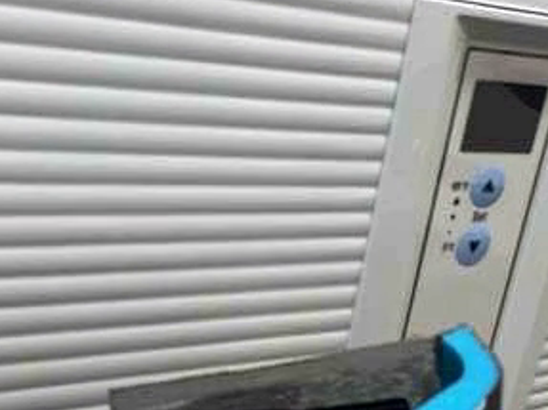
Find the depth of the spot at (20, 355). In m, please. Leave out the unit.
0.200
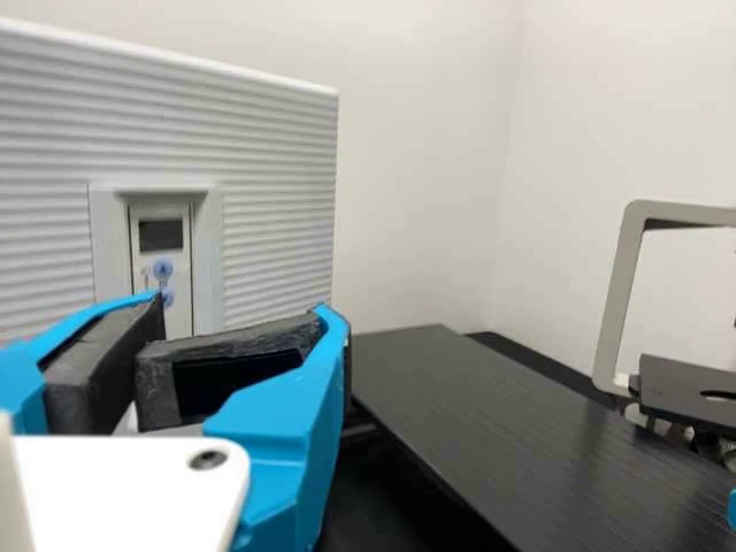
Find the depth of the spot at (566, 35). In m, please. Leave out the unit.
0.883
